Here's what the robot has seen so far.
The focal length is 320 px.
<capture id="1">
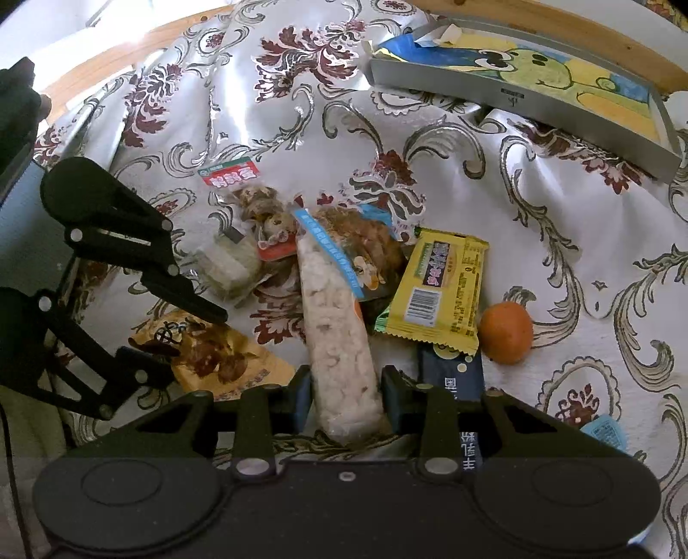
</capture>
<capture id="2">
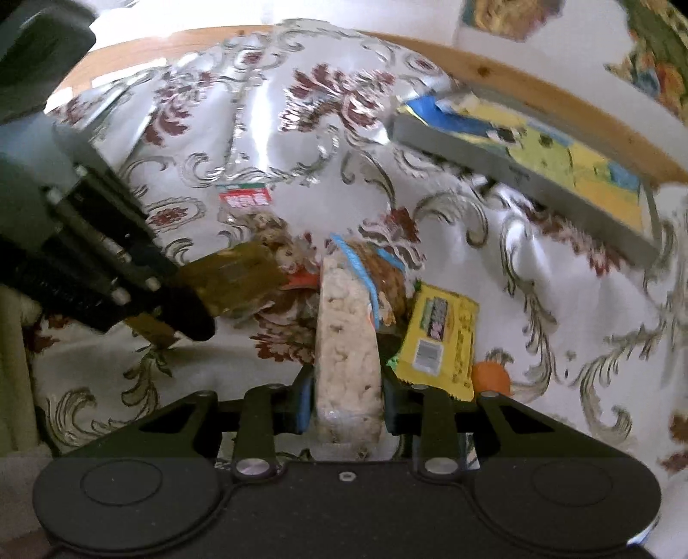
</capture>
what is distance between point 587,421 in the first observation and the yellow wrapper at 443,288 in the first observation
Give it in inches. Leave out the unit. 4.9
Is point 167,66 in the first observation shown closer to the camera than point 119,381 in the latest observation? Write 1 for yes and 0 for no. 0
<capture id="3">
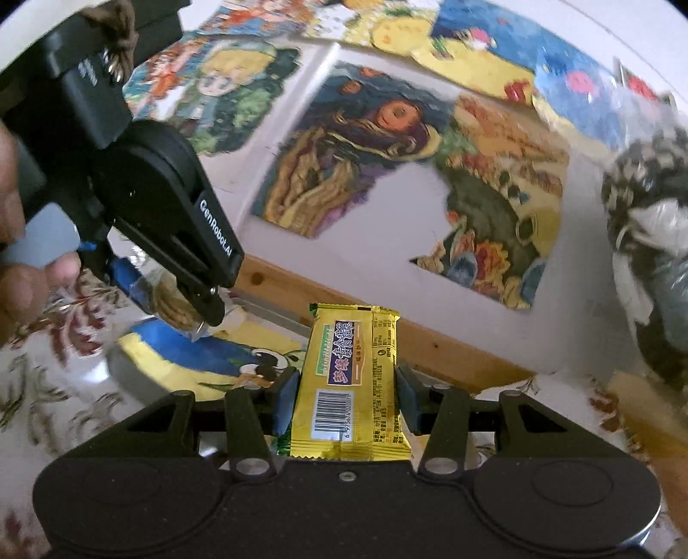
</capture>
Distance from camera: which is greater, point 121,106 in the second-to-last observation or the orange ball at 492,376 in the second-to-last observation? point 121,106 in the second-to-last observation
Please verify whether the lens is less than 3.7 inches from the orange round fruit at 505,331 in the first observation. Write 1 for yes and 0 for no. 0
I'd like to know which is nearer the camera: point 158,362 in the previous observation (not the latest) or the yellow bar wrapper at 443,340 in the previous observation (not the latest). point 158,362 in the previous observation (not the latest)
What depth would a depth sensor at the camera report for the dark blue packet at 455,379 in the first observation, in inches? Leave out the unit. 6.2
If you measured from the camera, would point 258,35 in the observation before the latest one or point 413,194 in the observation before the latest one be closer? point 413,194 in the observation before the latest one
